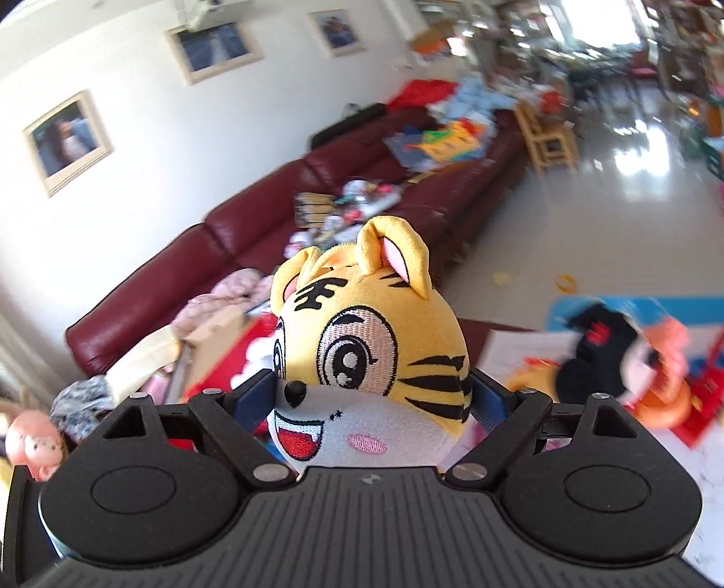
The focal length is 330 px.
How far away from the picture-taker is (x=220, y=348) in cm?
82.6

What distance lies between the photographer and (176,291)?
1370mm

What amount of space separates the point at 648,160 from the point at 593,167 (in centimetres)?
49.3

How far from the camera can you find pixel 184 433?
74 millimetres

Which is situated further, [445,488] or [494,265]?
[494,265]

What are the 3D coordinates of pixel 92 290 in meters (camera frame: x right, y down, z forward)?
(-1.413, -0.011, 1.281)

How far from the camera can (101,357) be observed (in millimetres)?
1119

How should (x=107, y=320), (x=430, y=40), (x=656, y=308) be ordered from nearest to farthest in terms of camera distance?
(x=656, y=308) < (x=107, y=320) < (x=430, y=40)

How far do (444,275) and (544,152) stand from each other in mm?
1511

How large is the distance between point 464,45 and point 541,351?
354.9cm

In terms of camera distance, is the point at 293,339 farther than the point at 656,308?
No

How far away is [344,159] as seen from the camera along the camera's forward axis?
197.3 centimetres

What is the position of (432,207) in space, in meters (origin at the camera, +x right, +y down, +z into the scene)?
(0.287, -0.408, 1.574)

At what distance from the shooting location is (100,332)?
1.131 m

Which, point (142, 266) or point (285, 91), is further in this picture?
point (285, 91)

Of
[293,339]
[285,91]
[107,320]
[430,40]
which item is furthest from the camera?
[430,40]

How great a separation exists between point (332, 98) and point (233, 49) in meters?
0.815

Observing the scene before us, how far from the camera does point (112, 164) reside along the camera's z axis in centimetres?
129.1

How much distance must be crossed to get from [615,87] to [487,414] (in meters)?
5.059

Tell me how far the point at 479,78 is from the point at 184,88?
2192mm

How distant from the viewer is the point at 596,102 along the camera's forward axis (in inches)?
124.58

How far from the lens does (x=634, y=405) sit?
11.50 inches

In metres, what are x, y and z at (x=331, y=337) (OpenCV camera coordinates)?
(-0.014, 0.015, 0.110)
